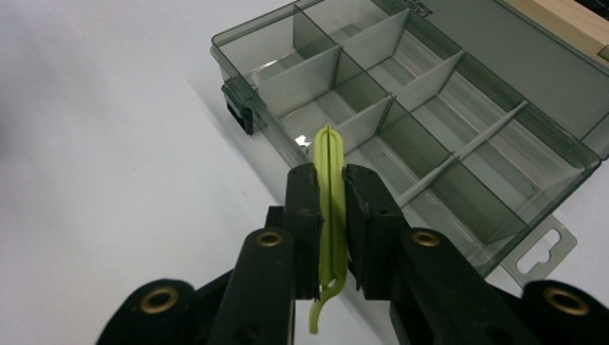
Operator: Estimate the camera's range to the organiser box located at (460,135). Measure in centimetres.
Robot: Approximately 21.9 centimetres.
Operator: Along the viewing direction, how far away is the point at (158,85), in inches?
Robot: About 8.9 inches.
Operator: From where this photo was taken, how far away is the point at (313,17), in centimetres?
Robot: Roughly 23.2 centimetres.
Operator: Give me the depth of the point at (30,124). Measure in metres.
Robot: About 0.206 metres from the camera.
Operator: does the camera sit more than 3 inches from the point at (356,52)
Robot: Yes.
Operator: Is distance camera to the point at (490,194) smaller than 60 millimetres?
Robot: No.
